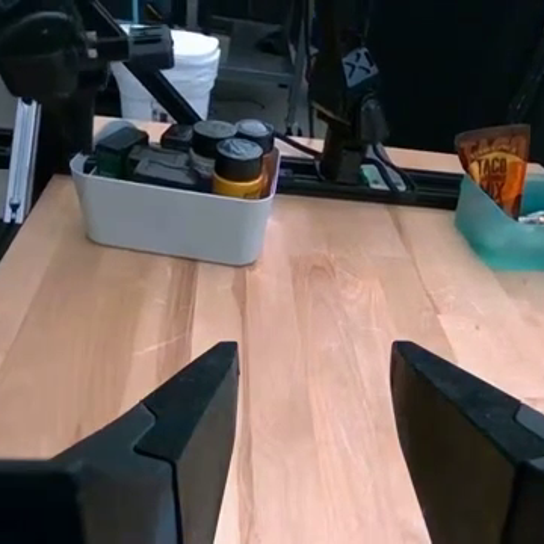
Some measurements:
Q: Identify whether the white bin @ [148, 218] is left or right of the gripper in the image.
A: Left
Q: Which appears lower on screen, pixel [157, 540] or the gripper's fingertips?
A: Pixel [157, 540]
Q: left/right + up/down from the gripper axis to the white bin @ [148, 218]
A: 12.1 cm to the left; 5.4 cm down
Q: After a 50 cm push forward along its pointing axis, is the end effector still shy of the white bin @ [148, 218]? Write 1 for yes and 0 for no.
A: 0
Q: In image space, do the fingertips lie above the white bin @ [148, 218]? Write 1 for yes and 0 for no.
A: 0
